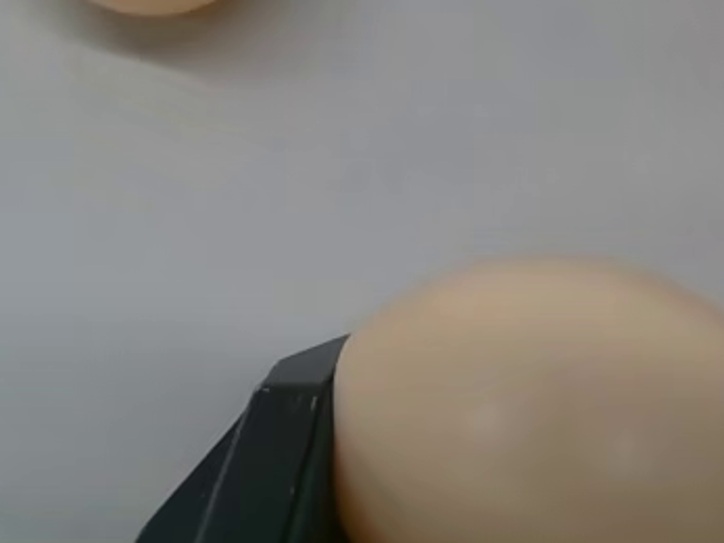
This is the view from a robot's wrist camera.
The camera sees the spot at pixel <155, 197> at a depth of 112 millimetres.
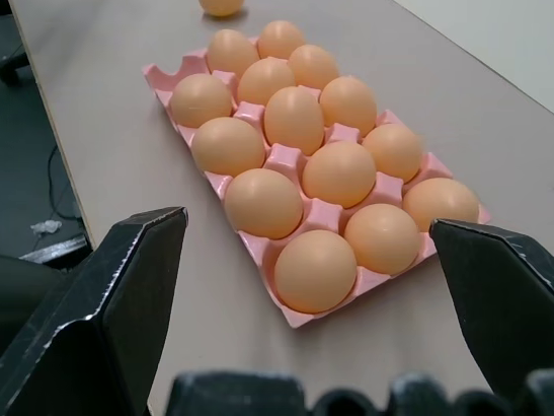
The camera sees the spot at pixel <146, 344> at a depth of 71 millimetres.
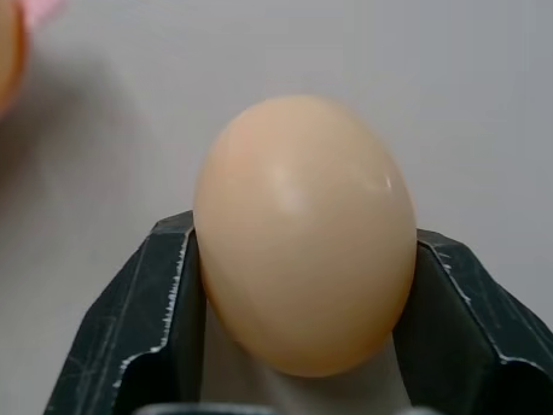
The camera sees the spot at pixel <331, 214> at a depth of 73 millimetres.
